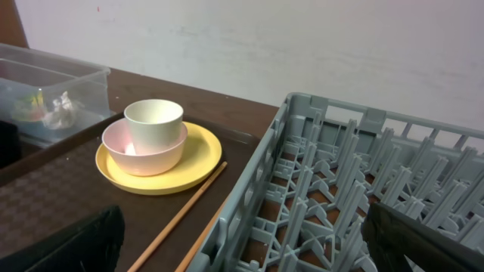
Query: quick one: x, y, z of the white cup from the camera in centimetres? axes x right, y up, z backward.
Result: [-12.4, 2.8, -35.5]
